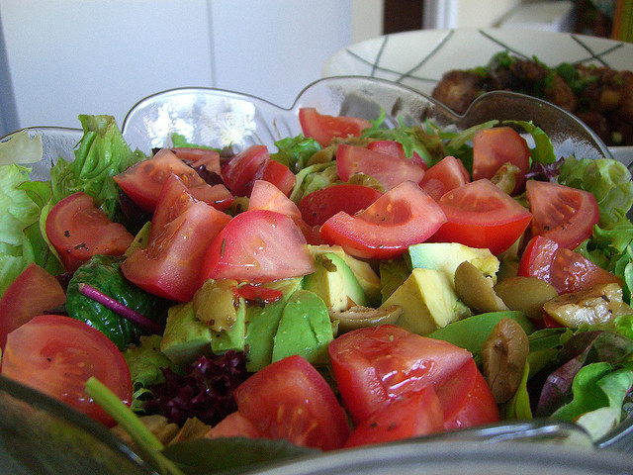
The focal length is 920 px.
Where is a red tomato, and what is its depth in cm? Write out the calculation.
Pixel: (389, 366)
Edge pixels: (334, 375), (469, 352)
Apparent span = √((469 − 334)² + (375 − 352)²) = 137 px
Real span ≈ 4.2 cm
Depth = focal length × real span / apparent span = 920 × 4.2 / 137 = 28.2 cm
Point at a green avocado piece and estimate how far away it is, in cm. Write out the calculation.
Pixel: (452, 258)
Edge pixels: (408, 252), (498, 263)
Apparent span = √((498 − 408)² + (263 − 252)²) = 91 px
Real span ≈ 3.3 cm
Depth = focal length × real span / apparent span = 920 × 3.3 / 91 = 33.4 cm
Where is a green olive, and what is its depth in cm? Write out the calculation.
Pixel: (525, 294)
Edge pixels: (495, 289), (556, 296)
Apparent span = √((556 − 495)² + (296 − 289)²) = 61 px
Real span ≈ 2.2 cm
Depth = focal length × real span / apparent span = 920 × 2.2 / 61 = 33.2 cm
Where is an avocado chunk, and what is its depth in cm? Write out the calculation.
Pixel: (266, 325)
Edge pixels: (247, 370), (285, 279)
Apparent span = √((285 − 247)² + (370 − 279)²) = 99 px
Real span ≈ 3.2 cm
Depth = focal length × real span / apparent span = 920 × 3.2 / 99 = 29.7 cm
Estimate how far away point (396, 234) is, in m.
0.330
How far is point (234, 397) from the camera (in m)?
0.276
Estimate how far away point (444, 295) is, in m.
0.317
